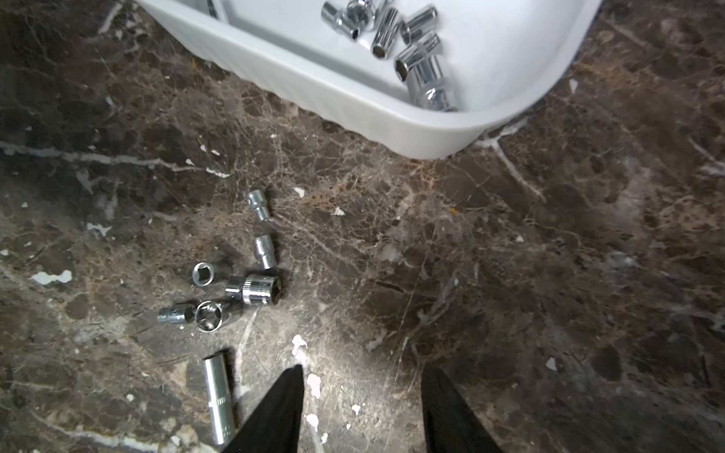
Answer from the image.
The short socket at pixel column 429, row 46 and the thin socket at pixel column 255, row 199: which one is farther from the gripper's fingertips?
a) the short socket
b) the thin socket
a
Keeping the thin socket at pixel column 255, row 199 where it is, which way must the long chrome socket at pixel column 421, row 22 be moved to reach it, right or left?
a) right
b) left
b
